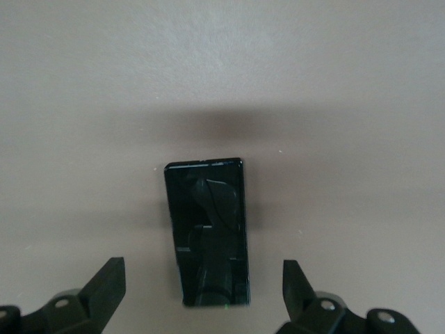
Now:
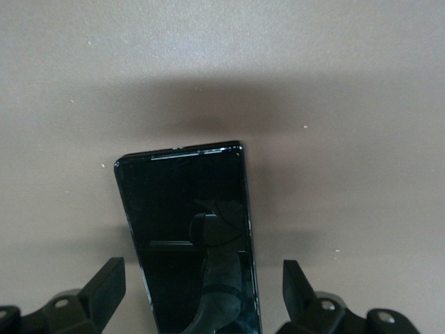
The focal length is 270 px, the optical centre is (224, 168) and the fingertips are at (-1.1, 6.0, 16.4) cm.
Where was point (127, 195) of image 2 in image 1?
[170, 190]
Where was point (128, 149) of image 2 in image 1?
[163, 155]
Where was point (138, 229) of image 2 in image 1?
[174, 211]
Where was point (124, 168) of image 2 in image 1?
[170, 171]
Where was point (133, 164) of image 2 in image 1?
[175, 169]
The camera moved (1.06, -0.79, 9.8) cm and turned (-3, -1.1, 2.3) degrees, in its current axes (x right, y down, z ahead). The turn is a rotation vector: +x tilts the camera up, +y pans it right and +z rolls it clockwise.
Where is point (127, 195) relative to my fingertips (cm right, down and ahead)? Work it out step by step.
In image 1: (170, 190)
Lens distortion: small
With the camera's turn undone = (170, 190) rotated by (3, 1.1, -2.3) degrees = (176, 178)
Parallax in x = 176 − 127 = 49 px
Pixels from centre = 176 − 224 = -48 px
Depth = (focal length × move right − pixels from centre × move ahead) / parallax = (270 × 1.06 − (-48) × 9.8) / 49 = (286.2 − (-470.4)) / 49 = 756.6 / 49 = 15.4 cm
Right of the camera = (x − centre x) × depth / focal length = (127 − 224) × 15.4 / 270 = -5.5 cm
Down from the camera = (y − centre y) × depth / focal length = (195 − 168) × 15.4 / 270 = 1.5 cm
Offset = (right, down, depth) − fingertips = (-5.5, 1.5, 15.4) − (-1.1, 6.0, 16.4) = (-4.4, -4.5, -1.0) cm
Would the fingertips close on that exact spot? no
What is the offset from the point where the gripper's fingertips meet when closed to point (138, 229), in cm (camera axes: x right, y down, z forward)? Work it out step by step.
In image 1: (174, 211)
Lens distortion: small
With the camera's turn undone = (174, 211) rotated by (3, 1.1, -2.3) degrees = (181, 198)
Parallax in x = 181 − 138 = 43 px
Pixels from centre = 181 − 224 = -43 px
Depth = (focal length × move right − pixels from centre × move ahead) / parallax = (270 × 1.06 − (-43) × 9.8) / 43 = (286.2 − (-421.4)) / 43 = 707.6 / 43 = 16.5 cm
Right of the camera = (x − centre x) × depth / focal length = (138 − 224) × 16.5 / 270 = -5.3 cm
Down from the camera = (y − centre y) × depth / focal length = (229 − 168) × 16.5 / 270 = 3.7 cm
Offset = (right, down, depth) − fingertips = (-5.3, 3.7, 16.5) − (-1.1, 6.0, 16.4) = (-4.2, -2.3, 0.1) cm
Would the fingertips close on that exact spot? no
